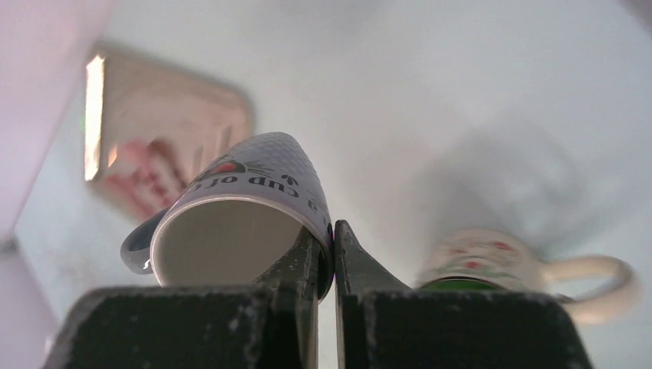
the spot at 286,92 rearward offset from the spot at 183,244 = 24.2 cm.
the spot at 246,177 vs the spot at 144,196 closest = The spot at 246,177.
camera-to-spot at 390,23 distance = 30.6 cm.
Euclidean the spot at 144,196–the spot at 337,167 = 35.3 cm.
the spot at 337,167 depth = 35.9 cm.
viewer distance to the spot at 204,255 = 13.9 cm.
